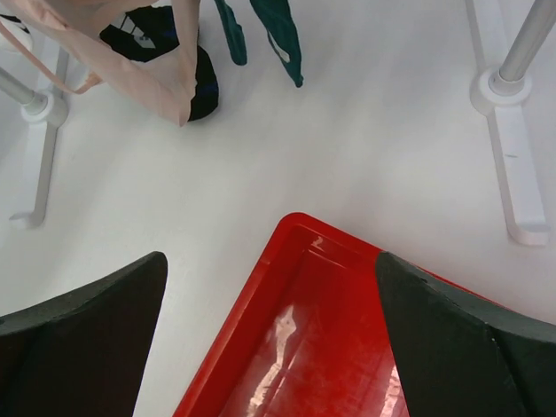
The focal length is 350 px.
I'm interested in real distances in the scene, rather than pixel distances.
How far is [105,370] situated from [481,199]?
15.75 inches

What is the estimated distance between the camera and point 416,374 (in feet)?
0.346

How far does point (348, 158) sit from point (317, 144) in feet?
0.142

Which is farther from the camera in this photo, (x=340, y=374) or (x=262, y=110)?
(x=262, y=110)

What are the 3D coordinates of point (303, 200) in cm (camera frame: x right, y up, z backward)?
(3.1, 0.9, -41.7)

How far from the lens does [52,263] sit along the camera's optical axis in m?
0.451

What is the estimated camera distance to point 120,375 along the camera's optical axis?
0.103 metres

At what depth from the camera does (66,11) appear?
0.836ft

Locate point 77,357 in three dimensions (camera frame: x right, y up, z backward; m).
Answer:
(-0.047, -0.035, -0.080)

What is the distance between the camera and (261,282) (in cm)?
32.6

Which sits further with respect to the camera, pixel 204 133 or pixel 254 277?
pixel 204 133

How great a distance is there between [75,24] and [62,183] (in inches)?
11.83

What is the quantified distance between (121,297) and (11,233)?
493mm

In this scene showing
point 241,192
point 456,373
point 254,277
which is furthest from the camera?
point 241,192

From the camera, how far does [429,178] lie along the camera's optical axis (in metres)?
0.398

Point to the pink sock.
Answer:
(145, 58)

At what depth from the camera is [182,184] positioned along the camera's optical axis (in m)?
0.451

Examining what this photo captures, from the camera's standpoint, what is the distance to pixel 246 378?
1.199 feet
